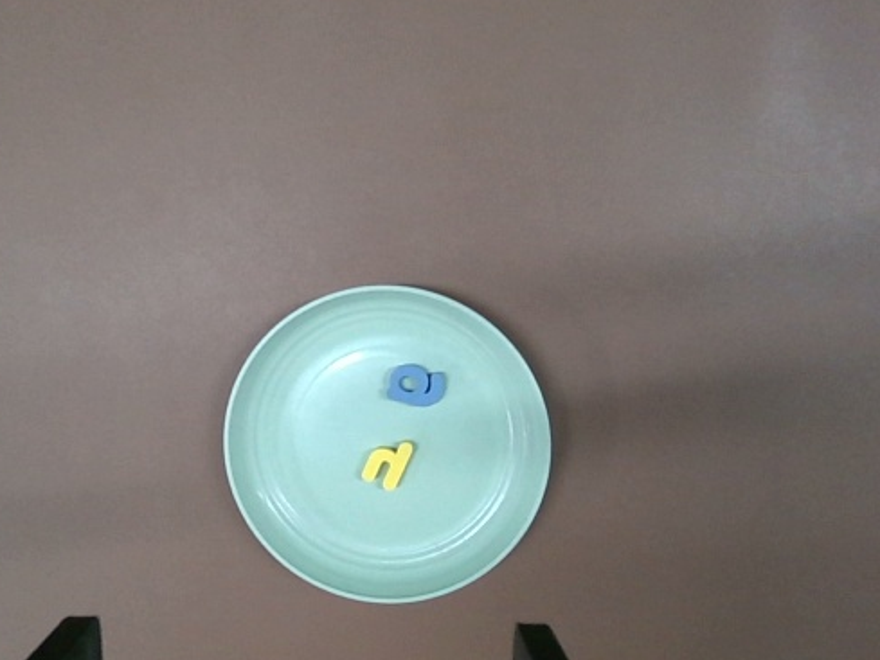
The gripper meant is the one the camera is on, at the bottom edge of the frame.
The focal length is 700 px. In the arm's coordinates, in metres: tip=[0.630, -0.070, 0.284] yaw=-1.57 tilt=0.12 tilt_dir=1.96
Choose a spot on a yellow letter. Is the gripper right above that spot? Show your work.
Yellow letter: pixel (380, 457)
Where the gripper would land: (387, 431)
Offset right in the picture ~ -0.005 m
Offset up in the picture ~ -0.016 m
Picture right, in the arm's axes = (cos(yaw), sin(yaw)) = (cos(-1.57), sin(-1.57)) = (0.001, -1.000)
Picture up, in the arm's axes = (-sin(yaw), cos(yaw)) = (1.000, 0.001)
Move = offset right * picture right + offset up * picture up = -0.005 * (0.001, -1.000) + (-0.016) * (1.000, 0.001) = (-0.016, 0.005) m
Target = tip + move = (0.630, -0.070) + (-0.016, 0.005) = (0.614, -0.065) m
Distance to move = sqrt((-0.016)**2 + 0.005**2) = 0.017 m
Lined up (within 0.02 m)? 0.017 < 0.02, so yes
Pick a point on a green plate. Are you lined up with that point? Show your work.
Green plate: pixel (314, 412)
Where the gripper would land: (387, 431)
Offset right in the picture ~ -0.047 m
Offset up in the picture ~ 0.013 m
Picture right, in the arm's axes = (cos(yaw), sin(yaw)) = (cos(-1.57), sin(-1.57)) = (0.001, -1.000)
Picture up, in the arm's axes = (-sin(yaw), cos(yaw)) = (1.000, 0.001)
Move = offset right * picture right + offset up * picture up = -0.047 * (0.001, -1.000) + 0.013 * (1.000, 0.001) = (0.013, 0.047) m
Target = tip + move = (0.630, -0.070) + (0.013, 0.047) = (0.643, -0.023) m
Distance to move = sqrt(0.013**2 + 0.047**2) = 0.049 m
Lined up (within 0.02 m)? 0.049 >= 0.02, so no
